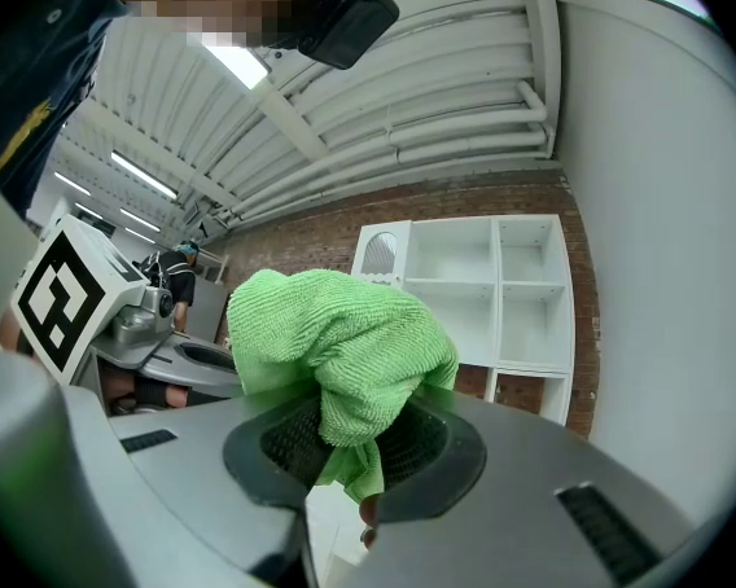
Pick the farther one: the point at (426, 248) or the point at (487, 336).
point at (426, 248)
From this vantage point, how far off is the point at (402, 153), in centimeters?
118.9
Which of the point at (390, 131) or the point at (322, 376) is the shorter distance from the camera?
point at (322, 376)
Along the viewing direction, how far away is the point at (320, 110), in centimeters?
123.6
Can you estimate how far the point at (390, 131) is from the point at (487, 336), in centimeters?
140.4
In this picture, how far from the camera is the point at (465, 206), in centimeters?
119.6
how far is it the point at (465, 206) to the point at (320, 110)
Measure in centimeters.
144.5
